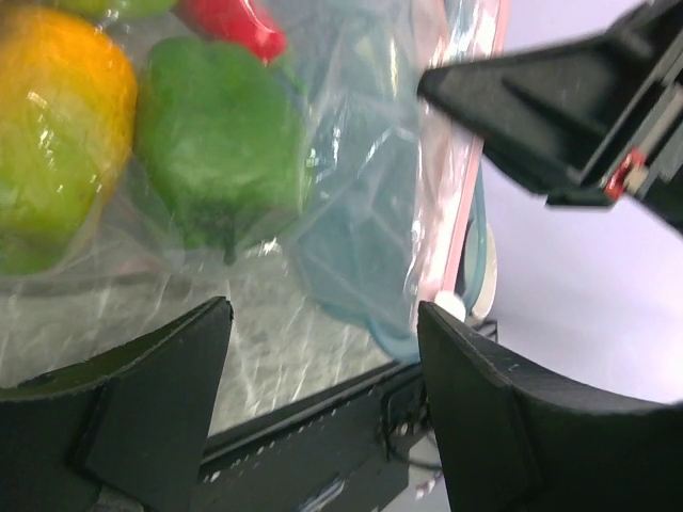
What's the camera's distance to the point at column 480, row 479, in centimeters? 8.4 centimeters
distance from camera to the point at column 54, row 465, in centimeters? 6.1 centimeters
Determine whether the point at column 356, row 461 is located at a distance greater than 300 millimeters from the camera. yep
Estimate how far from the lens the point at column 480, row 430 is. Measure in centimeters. 8.4 centimeters
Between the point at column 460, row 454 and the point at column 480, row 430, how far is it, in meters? 0.017 meters
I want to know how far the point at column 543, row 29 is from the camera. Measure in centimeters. 65.8 centimeters
